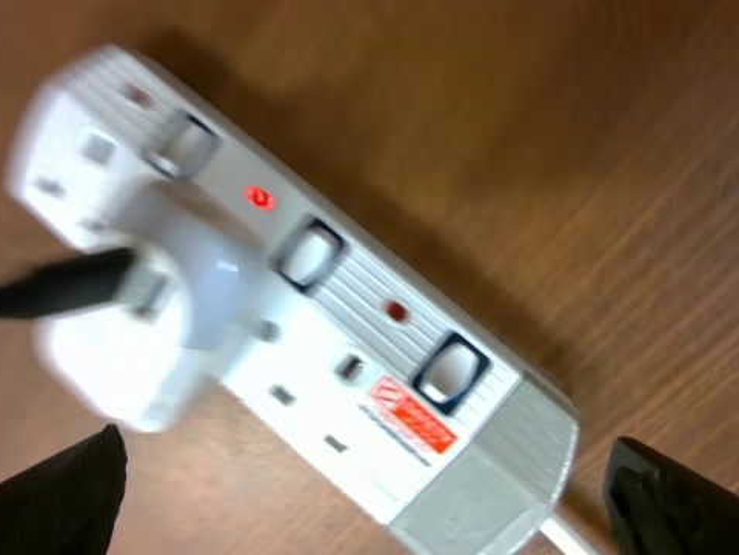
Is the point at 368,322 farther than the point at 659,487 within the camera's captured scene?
Yes

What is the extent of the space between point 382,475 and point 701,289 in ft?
0.35

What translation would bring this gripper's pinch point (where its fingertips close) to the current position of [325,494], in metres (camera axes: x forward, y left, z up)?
(0.093, 0.016, -0.047)

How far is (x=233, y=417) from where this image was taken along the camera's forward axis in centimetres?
19.4

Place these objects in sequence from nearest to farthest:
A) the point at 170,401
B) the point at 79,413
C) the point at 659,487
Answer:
the point at 659,487 < the point at 170,401 < the point at 79,413

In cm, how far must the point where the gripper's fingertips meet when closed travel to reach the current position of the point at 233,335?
6.3

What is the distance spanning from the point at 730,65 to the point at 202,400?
203mm

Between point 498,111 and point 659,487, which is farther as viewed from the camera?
point 498,111

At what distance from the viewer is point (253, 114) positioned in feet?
0.56

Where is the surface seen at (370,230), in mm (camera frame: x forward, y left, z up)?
(166, 0, 16)

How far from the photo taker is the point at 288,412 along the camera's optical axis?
158 millimetres

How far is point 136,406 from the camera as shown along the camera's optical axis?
0.14 metres

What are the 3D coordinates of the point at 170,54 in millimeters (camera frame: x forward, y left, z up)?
(176, 71, 79)

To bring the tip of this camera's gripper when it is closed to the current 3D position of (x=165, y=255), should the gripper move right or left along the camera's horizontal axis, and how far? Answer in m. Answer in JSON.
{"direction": "left", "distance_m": 0.049}

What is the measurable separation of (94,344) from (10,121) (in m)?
0.13

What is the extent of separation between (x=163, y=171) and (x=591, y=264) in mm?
135

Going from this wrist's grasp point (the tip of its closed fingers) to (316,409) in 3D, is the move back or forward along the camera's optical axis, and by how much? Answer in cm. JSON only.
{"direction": "forward", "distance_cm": 6.0}

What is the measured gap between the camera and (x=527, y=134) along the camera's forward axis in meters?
0.15

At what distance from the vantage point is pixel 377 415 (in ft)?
0.49

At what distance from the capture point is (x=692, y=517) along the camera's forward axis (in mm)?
71

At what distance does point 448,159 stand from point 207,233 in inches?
3.02

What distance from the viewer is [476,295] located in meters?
0.16

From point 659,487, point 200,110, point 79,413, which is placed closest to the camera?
point 659,487

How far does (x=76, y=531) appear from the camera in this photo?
3.16 inches

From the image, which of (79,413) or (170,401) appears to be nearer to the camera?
(170,401)

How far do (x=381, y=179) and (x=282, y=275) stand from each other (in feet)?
0.15

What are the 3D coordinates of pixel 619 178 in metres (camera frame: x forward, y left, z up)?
(0.143, -0.072, 0.029)
